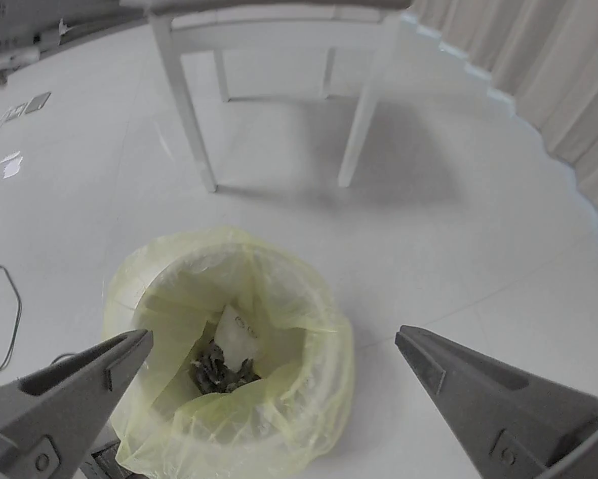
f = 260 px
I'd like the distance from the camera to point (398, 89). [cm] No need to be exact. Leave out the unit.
86
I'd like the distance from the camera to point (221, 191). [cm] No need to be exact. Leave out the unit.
63
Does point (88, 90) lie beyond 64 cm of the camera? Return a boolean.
true
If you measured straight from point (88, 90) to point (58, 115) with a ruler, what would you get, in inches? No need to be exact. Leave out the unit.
7
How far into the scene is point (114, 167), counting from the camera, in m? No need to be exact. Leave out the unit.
0.64
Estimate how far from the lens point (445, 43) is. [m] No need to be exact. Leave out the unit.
1.10
